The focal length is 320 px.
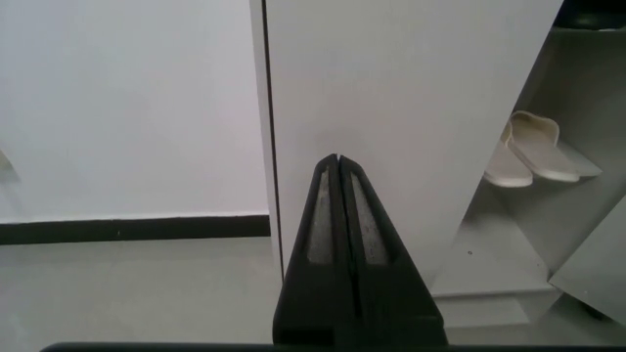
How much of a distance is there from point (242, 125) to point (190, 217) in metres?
0.292

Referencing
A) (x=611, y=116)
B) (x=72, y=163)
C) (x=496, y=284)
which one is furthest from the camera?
(x=72, y=163)

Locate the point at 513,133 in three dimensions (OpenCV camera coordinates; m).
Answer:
(0.331, -0.078, 0.527)

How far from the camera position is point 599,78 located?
0.492m

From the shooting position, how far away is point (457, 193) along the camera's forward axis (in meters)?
0.393

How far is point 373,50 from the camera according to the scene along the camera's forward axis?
0.271 meters

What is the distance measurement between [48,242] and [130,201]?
27.5 cm

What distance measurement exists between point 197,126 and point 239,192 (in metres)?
0.185

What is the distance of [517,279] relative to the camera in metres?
0.591

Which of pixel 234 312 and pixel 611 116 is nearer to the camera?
pixel 611 116

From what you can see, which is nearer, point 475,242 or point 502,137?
point 502,137

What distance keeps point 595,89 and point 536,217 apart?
0.830 feet

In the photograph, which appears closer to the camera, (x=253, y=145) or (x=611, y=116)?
(x=611, y=116)

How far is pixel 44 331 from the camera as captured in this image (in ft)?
2.176

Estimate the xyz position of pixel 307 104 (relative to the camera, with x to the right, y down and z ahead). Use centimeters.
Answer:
(-0.4, -7.0, 29.6)

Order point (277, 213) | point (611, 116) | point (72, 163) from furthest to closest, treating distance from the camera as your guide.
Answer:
point (72, 163) > point (611, 116) > point (277, 213)

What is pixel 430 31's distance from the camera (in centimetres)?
26.5

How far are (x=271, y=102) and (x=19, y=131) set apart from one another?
62.5 cm

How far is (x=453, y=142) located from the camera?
0.342 metres

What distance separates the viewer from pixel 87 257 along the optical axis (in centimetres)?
78.4

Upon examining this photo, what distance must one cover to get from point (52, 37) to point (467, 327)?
0.931 m

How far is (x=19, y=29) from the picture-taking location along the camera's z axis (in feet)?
1.665

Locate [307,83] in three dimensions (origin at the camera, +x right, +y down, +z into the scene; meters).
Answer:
(-0.004, -0.085, 0.284)
